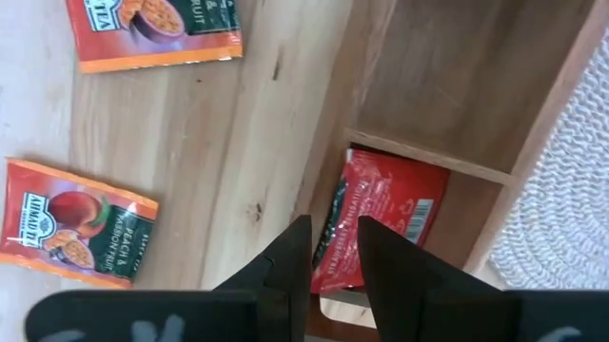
To line up on the round white woven disc, the camera view shows the gripper should go down.
In the photo, the round white woven disc is found to the right of the gripper.
Ignoring sideways offset, the round white woven disc is ahead of the fingertips along the gripper's pointing direction by 5.5 centimeters.
